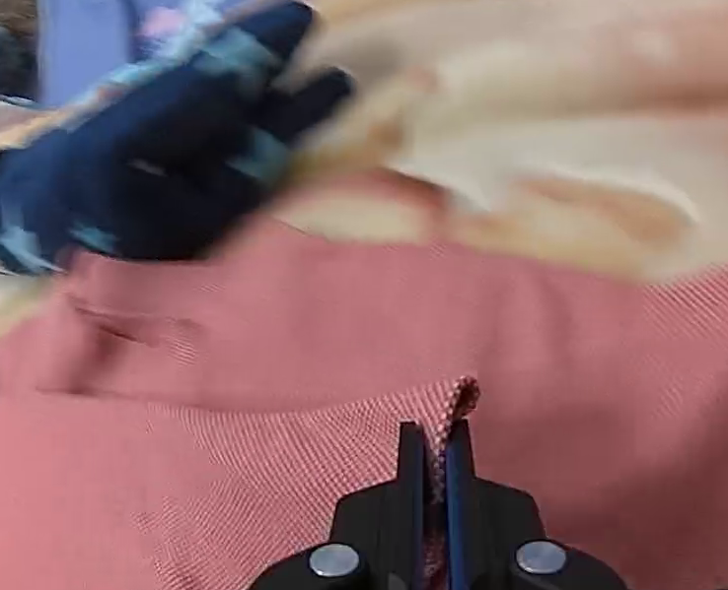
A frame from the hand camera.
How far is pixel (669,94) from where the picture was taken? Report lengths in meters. 0.283 m.
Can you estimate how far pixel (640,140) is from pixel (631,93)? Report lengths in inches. 1.6 in.
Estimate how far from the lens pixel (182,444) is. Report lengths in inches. 7.9 in.
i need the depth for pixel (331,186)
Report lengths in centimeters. 30.1 cm.
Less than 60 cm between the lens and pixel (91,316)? Yes.
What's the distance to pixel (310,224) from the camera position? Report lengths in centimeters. 27.7 cm.
